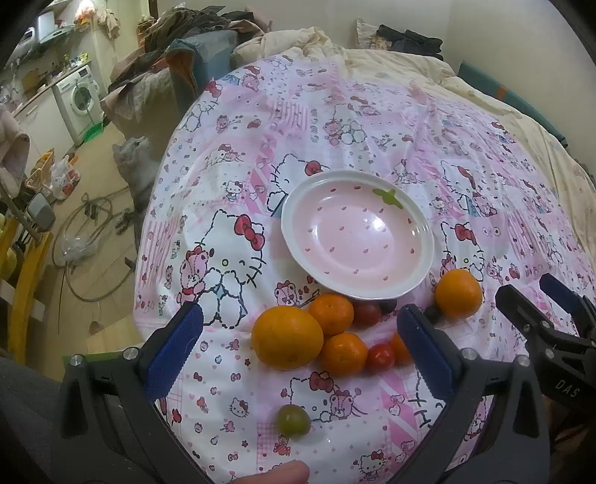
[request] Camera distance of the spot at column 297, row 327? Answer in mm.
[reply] 172
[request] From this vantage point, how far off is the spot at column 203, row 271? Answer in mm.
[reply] 225
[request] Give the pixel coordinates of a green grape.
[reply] column 293, row 420
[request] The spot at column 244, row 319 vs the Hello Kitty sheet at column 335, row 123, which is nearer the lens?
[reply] spot at column 244, row 319
